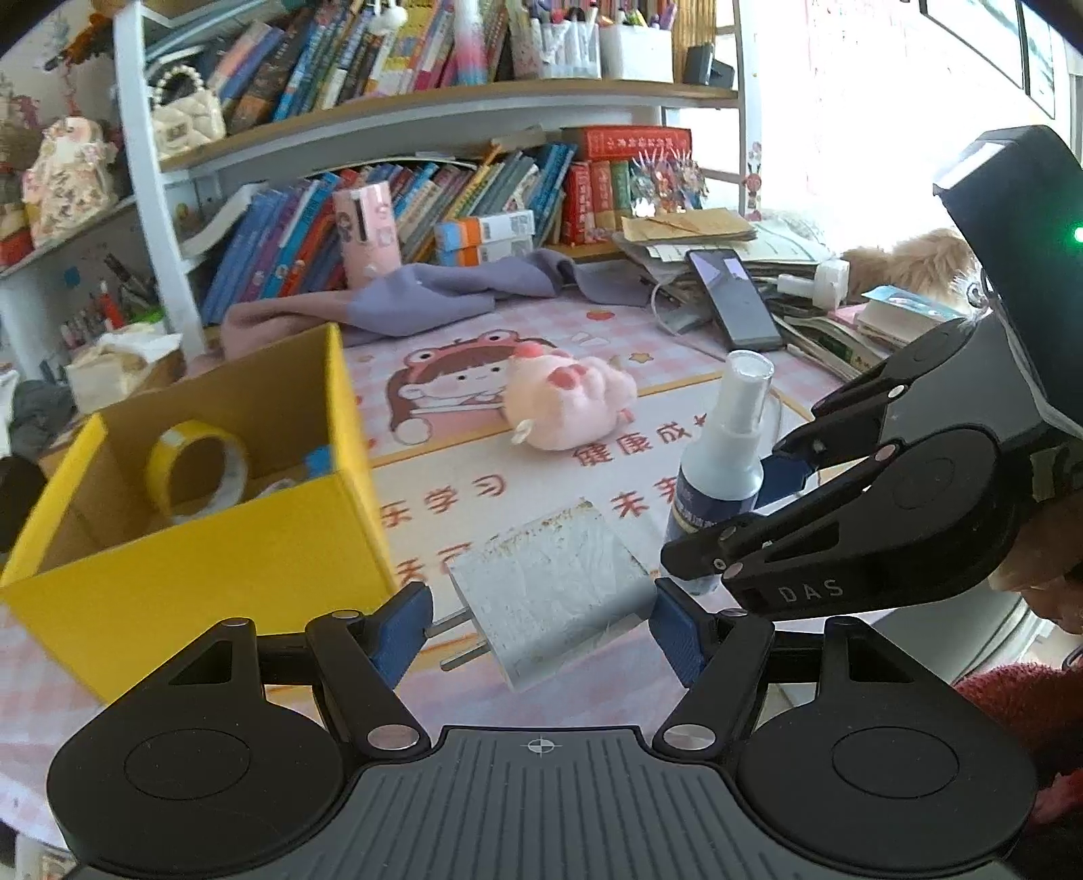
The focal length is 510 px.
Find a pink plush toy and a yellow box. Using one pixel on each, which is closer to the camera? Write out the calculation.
Pink plush toy: at (562, 401), depth ≈ 35.3 cm
Yellow box: at (163, 587), depth ≈ 19.2 cm
Compare the depths: 19.2 < 35.3
Answer: yellow box
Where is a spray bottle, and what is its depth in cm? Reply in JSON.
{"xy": [719, 478], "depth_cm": 17.4}
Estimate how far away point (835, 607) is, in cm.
10.9
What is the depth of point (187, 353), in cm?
60.4
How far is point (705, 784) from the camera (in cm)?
5.0
